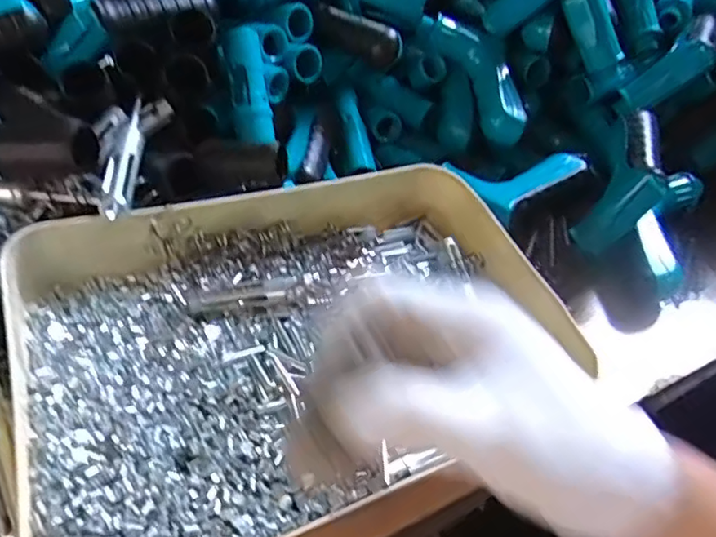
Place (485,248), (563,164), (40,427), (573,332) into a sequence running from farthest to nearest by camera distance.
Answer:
(563,164) → (485,248) → (573,332) → (40,427)

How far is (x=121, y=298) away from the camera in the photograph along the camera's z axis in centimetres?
39.1

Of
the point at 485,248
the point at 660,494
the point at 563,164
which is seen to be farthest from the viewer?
the point at 563,164

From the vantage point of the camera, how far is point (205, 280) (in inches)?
15.94

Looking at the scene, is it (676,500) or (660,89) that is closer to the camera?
(676,500)

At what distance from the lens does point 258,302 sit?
1.302ft

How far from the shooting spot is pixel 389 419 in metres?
0.19

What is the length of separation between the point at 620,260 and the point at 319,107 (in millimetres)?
291

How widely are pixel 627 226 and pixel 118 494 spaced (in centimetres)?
38.7

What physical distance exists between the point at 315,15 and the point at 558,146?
266mm

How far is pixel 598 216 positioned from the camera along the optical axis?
1.537 ft

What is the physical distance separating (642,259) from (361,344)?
322mm

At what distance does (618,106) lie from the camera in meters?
0.56

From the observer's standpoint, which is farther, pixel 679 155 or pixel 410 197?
pixel 679 155

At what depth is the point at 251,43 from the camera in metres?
0.47

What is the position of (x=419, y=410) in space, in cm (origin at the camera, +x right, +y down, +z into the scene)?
(2.0, 4.6, 19.2)

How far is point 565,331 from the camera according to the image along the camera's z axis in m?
0.39

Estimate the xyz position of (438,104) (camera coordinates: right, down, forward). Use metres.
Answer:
(0.076, -0.156, 0.563)

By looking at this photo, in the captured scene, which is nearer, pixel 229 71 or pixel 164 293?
pixel 164 293

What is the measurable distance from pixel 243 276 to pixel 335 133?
19.2 cm

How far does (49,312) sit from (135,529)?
0.16 metres

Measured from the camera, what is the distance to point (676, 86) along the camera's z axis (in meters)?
0.53

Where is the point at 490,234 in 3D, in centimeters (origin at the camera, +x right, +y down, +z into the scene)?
(9.8, -2.5, 44.4)
